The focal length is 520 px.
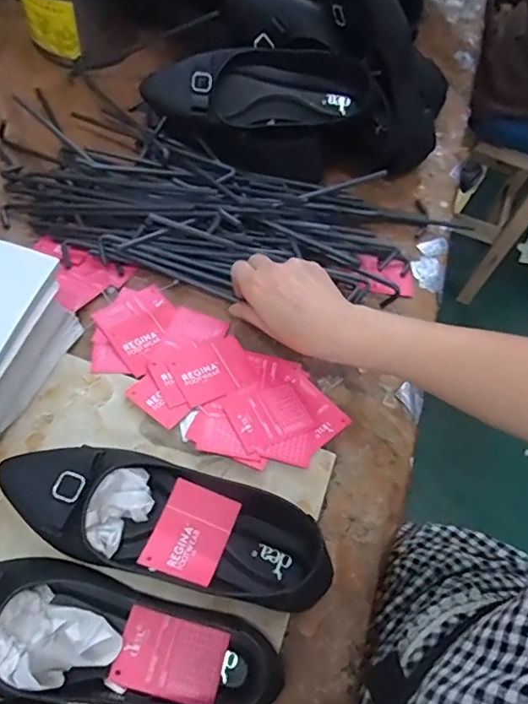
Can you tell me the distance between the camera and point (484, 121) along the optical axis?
1.048 m

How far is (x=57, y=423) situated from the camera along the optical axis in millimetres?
441

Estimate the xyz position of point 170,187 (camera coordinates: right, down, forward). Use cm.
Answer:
(-10.0, -17.4, 55.8)

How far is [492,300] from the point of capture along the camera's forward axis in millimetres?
1495

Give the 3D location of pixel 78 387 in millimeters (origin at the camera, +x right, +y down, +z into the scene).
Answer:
(-165, 32, 460)

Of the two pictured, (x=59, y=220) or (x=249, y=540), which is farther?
(x=59, y=220)

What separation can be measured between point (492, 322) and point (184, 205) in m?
1.226

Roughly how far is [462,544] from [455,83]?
0.646 m

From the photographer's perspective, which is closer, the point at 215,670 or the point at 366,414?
the point at 215,670

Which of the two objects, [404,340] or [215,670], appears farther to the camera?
[404,340]

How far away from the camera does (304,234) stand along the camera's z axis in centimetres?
54.9

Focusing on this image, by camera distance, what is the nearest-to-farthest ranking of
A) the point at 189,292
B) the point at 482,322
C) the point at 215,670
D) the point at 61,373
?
the point at 215,670, the point at 61,373, the point at 189,292, the point at 482,322

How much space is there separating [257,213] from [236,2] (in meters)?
0.237

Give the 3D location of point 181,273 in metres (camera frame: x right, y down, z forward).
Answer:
(-0.084, -0.079, 0.533)

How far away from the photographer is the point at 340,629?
39.7 centimetres

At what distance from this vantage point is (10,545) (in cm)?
38.7

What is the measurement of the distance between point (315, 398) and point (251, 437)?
7.7 cm

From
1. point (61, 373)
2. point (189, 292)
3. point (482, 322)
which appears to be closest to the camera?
point (61, 373)

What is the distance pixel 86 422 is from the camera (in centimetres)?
44.7

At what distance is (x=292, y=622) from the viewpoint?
1.298 feet

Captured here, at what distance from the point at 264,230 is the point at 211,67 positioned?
19.2 centimetres

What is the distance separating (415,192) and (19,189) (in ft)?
1.519

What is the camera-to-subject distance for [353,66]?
57.8 centimetres
